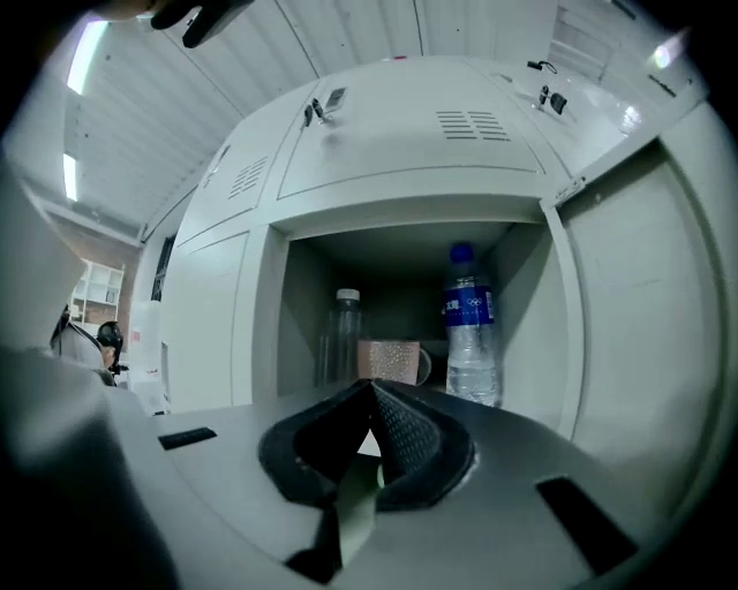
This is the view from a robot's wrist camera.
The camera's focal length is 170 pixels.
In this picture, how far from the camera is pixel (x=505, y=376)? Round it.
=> Close to 18 cm.
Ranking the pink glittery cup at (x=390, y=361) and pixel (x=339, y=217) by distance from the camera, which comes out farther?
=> The pink glittery cup at (x=390, y=361), it's more distant.
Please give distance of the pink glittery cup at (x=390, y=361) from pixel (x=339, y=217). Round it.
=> Looks like 17 cm.
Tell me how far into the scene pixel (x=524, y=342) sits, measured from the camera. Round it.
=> Pixel (x=524, y=342) sits about 15 cm away.
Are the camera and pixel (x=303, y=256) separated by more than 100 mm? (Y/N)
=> Y
